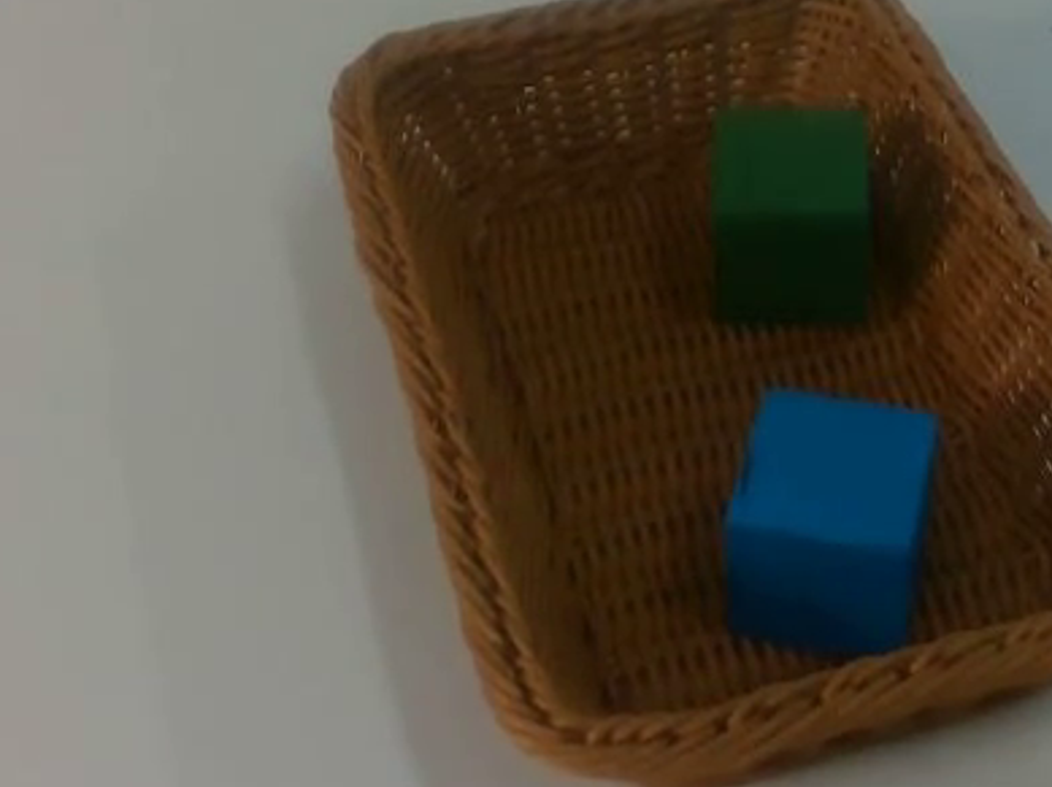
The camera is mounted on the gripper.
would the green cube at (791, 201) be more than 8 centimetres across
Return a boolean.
false
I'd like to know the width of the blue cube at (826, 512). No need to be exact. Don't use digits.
five centimetres
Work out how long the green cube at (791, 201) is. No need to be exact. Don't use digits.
seven centimetres
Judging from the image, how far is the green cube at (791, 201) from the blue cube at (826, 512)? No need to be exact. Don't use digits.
twelve centimetres
